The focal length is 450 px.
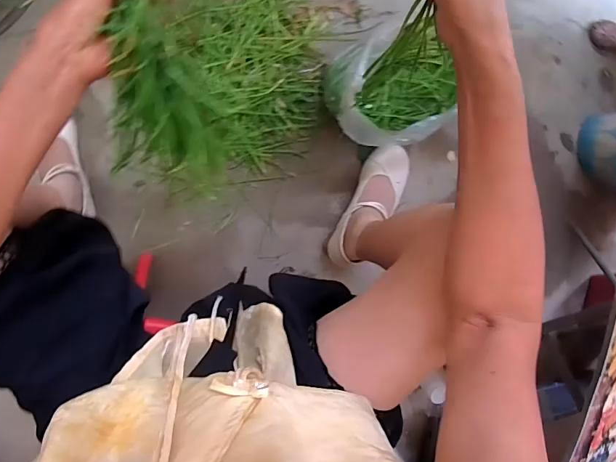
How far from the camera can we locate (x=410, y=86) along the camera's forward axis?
76.5 cm

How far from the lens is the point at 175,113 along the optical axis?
31.9 cm

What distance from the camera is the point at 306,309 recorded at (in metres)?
0.546

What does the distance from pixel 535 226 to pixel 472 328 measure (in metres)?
0.097

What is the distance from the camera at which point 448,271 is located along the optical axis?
1.221 ft

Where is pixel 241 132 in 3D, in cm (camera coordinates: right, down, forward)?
(-11.4, -17.5, 76.8)

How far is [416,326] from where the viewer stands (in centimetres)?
43.5

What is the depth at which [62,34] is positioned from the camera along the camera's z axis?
250mm

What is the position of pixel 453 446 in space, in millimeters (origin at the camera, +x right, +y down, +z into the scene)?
(101, 140, 264)

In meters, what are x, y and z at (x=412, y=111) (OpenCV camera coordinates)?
(0.192, -0.220, 0.785)

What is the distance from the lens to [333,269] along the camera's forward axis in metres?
0.893

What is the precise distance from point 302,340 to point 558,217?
79.4 cm

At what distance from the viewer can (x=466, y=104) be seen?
12.14 inches

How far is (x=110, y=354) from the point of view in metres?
0.453

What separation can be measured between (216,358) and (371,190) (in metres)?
0.475
